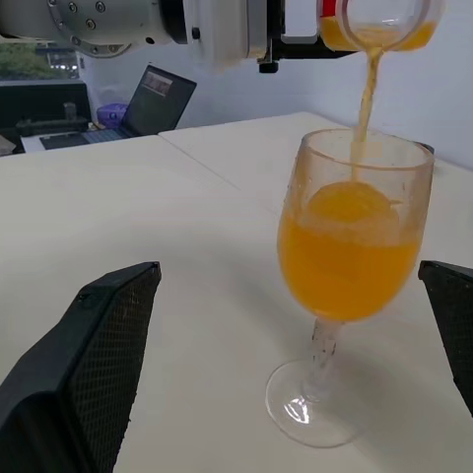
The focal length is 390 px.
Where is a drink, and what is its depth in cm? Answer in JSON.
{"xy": [347, 255], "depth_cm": 16.5}
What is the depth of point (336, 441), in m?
0.241
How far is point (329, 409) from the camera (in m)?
0.259
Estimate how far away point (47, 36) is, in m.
0.243
